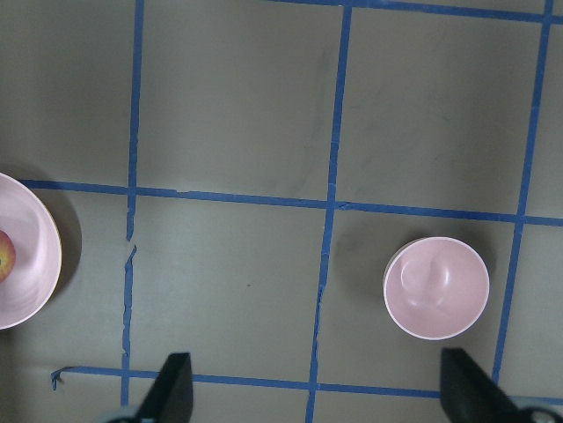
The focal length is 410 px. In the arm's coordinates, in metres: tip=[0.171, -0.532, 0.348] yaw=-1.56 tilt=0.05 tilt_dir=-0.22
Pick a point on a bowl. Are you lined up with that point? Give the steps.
Bowl: pixel (436, 277)
Where the gripper would land: (292, 243)
Offset right in the image ≈ 0.178 m
Offset up in the image ≈ -0.048 m
Image right, in the arm's axes = (cos(yaw), sin(yaw)) = (cos(-1.56), sin(-1.56)) = (0.011, -1.000)
Image up, in the arm's axes = (-sin(yaw), cos(yaw)) = (1.000, 0.011)
Move = offset right * image right + offset up * image up = 0.178 * (0.011, -1.000) + (-0.048) * (1.000, 0.011) = (-0.046, -0.179) m
New position = tip + move = (0.171, -0.532) + (-0.046, -0.179) = (0.125, -0.711) m
Distance to move = sqrt((-0.046)^2 + (-0.179)^2) = 0.185 m
Lined up (within 0.02 m)? 0.185 >= 0.02, so no
